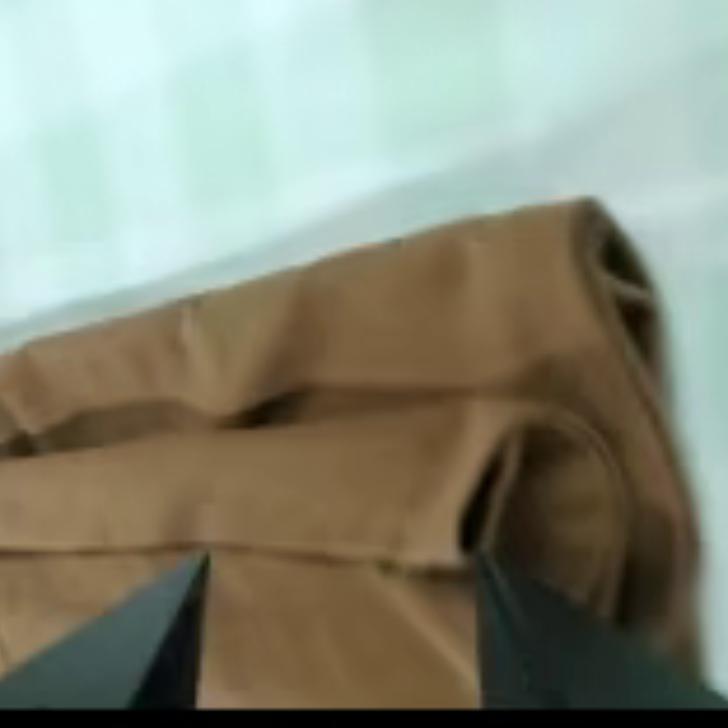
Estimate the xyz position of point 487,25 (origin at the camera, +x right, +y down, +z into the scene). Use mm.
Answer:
(27, -74, 236)

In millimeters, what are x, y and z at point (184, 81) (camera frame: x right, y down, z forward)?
(-52, -82, 308)

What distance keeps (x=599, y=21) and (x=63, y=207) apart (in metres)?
0.21

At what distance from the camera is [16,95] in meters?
0.37

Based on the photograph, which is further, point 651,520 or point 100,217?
point 100,217

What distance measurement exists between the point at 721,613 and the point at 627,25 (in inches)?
5.03

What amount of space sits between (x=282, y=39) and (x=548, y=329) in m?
0.11

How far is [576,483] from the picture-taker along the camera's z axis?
237mm

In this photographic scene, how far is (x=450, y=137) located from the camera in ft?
0.82

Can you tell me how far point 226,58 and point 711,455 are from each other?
0.17 meters

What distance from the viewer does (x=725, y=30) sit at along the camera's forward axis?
0.20m

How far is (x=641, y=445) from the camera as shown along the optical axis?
0.759ft

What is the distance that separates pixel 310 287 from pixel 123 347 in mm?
86

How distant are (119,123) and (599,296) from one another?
17.7 cm

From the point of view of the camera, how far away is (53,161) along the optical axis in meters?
0.36

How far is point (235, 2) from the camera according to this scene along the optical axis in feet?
0.94

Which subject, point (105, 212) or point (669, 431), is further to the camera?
point (105, 212)

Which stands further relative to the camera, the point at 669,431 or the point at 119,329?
the point at 119,329

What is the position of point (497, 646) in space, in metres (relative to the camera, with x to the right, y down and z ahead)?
(0.022, 0.047, 0.179)

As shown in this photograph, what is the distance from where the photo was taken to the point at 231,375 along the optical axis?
297mm

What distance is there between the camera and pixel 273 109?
0.944 ft
